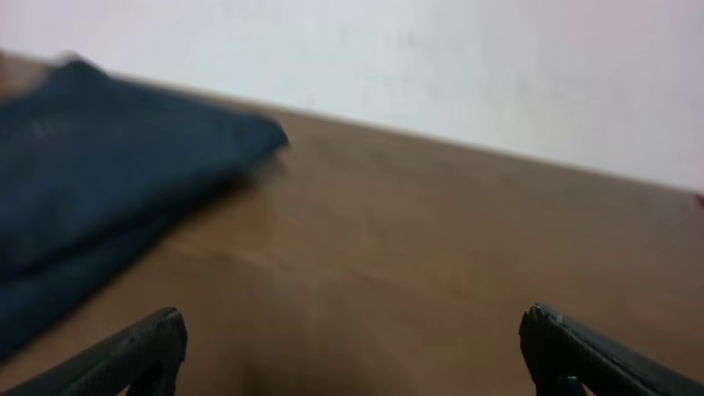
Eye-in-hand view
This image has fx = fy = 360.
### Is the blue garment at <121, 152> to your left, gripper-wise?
yes

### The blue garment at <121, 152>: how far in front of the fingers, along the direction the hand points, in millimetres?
202

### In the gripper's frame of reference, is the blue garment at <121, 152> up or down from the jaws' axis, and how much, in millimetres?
down 20

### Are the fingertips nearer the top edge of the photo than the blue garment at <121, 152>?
no

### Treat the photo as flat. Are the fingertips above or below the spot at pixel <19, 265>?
below

